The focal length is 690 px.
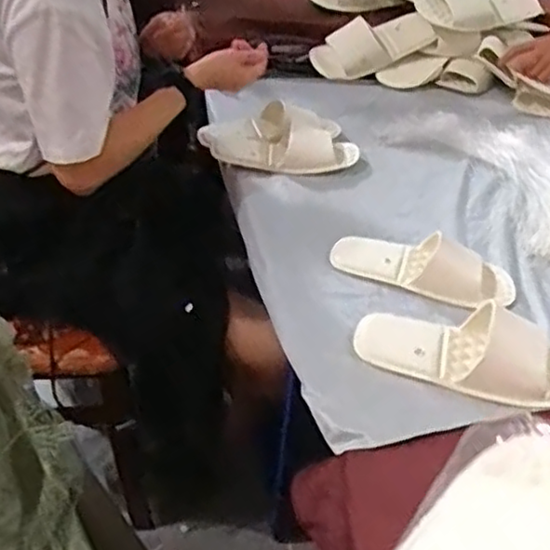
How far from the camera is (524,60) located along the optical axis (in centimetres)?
136.5

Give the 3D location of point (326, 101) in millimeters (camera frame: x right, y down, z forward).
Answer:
(103, -348, 1355)

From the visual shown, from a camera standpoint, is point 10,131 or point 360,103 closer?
point 10,131

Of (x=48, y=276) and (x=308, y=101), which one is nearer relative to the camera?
(x=48, y=276)

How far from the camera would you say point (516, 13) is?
1.473 metres

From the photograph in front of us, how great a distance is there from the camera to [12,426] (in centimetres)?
81.2

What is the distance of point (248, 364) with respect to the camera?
3.849 feet

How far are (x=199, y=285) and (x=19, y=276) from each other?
0.298 meters

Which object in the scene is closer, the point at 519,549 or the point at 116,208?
the point at 519,549

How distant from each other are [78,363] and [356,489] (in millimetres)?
581

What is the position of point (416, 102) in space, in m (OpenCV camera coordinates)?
(0.288, -0.351, 1.361)

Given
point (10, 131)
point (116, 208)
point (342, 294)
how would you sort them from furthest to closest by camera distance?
point (116, 208) → point (10, 131) → point (342, 294)

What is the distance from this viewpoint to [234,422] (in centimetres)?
144.9

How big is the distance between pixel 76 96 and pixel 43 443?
424 millimetres

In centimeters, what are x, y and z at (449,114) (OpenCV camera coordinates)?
(32.3, -29.7, 124.0)

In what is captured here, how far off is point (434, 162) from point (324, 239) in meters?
0.319

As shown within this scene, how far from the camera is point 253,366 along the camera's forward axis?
3.855ft

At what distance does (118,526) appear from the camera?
36.40 inches

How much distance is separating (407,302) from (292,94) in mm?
684

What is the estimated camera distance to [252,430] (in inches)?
58.11

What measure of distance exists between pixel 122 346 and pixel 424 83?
2.776 ft

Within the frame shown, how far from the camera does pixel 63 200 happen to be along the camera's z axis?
117.5 cm

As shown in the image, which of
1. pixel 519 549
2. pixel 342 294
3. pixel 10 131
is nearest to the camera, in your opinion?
pixel 519 549
